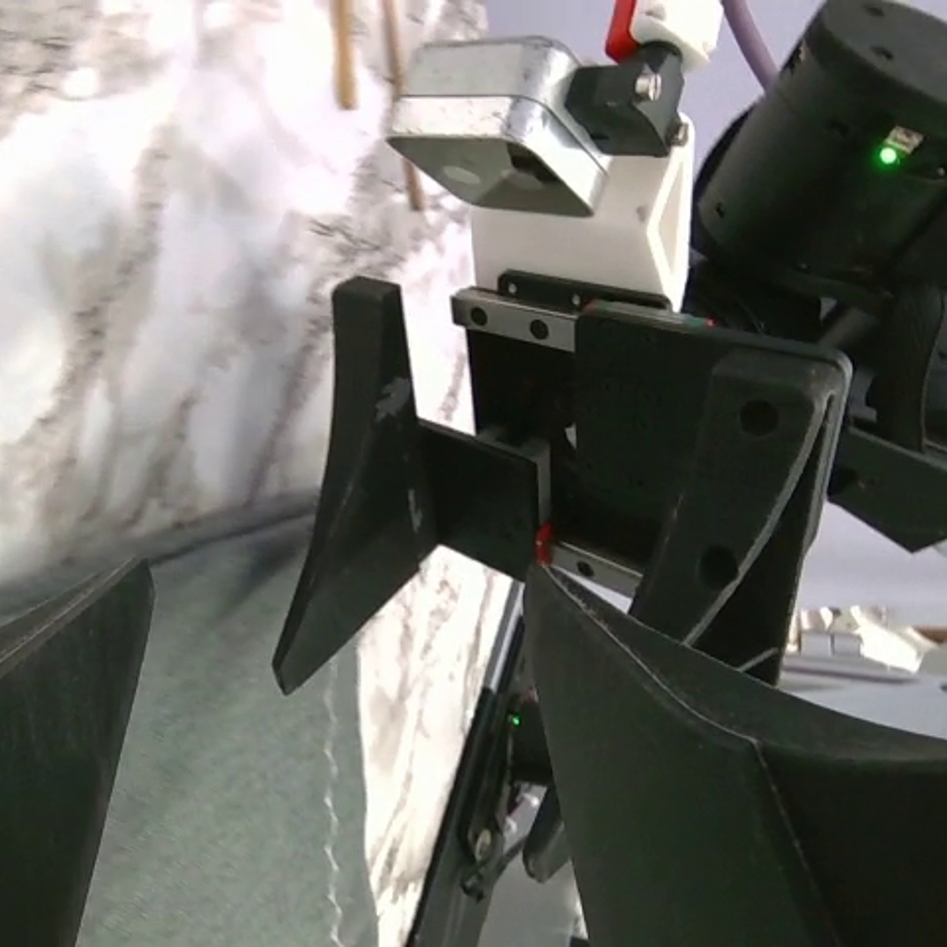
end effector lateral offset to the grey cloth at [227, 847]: left 43 mm
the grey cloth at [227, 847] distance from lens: 275 mm
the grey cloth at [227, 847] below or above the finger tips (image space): below
